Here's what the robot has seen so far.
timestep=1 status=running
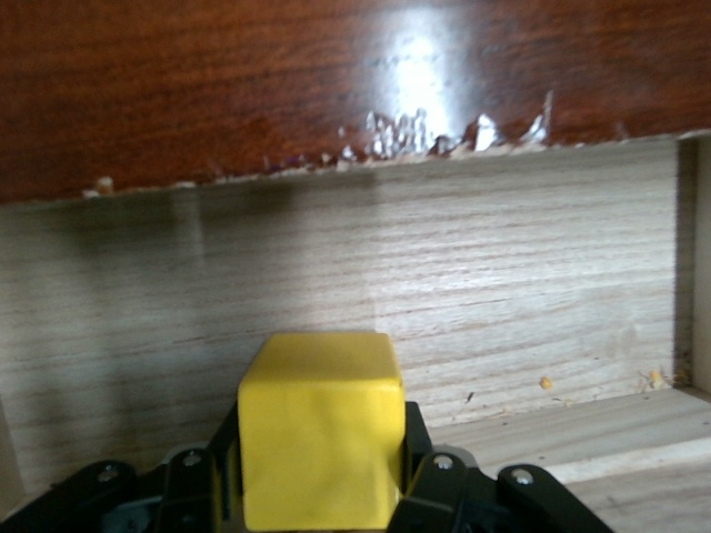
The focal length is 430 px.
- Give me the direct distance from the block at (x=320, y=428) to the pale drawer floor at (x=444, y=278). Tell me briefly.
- Around 0.082 meters, point to point.
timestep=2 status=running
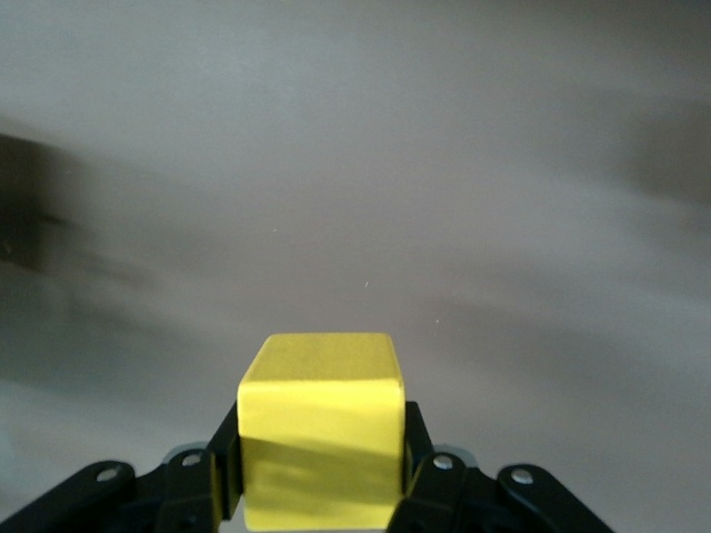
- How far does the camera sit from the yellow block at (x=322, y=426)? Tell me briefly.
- 0.125 meters from the camera.
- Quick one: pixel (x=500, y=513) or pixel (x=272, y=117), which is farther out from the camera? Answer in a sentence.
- It would be pixel (x=272, y=117).
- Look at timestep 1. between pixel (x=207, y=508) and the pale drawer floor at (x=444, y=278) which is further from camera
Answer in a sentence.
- My answer is the pale drawer floor at (x=444, y=278).
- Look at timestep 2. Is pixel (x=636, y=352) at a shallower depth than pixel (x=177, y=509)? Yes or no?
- No
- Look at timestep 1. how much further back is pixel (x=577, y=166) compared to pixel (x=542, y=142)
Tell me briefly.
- 0.088 meters, approximately.
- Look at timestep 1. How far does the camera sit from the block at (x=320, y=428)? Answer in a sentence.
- That's 0.129 meters.
